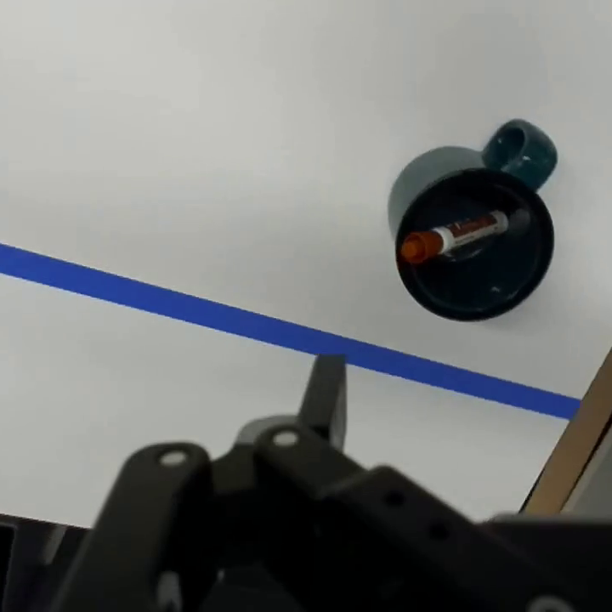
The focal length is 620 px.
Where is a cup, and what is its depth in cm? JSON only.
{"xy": [459, 184], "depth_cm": 37.6}
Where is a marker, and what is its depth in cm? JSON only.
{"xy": [425, 245], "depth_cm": 37.1}
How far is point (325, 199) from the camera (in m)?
0.460
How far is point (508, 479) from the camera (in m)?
0.599
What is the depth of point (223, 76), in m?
0.416
